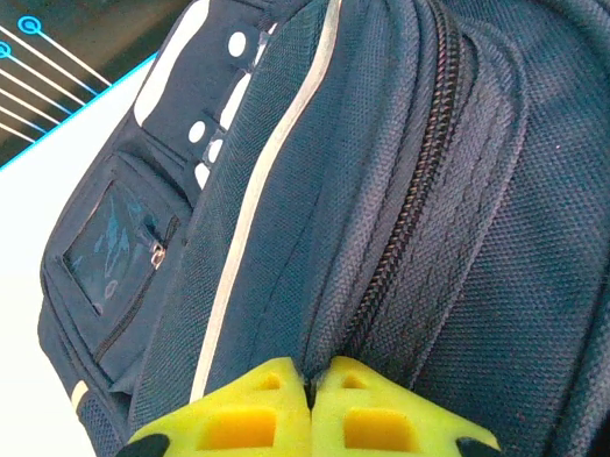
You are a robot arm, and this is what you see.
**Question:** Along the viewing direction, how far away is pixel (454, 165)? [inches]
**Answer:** 3 inches

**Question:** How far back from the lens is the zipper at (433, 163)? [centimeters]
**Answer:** 9 centimeters

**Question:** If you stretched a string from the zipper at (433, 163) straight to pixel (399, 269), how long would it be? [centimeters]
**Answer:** 2 centimeters

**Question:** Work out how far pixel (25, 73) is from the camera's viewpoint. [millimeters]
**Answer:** 425 millimeters

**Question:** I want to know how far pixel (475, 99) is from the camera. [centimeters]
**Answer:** 9 centimeters

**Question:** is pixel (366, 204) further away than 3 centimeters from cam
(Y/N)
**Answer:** Y

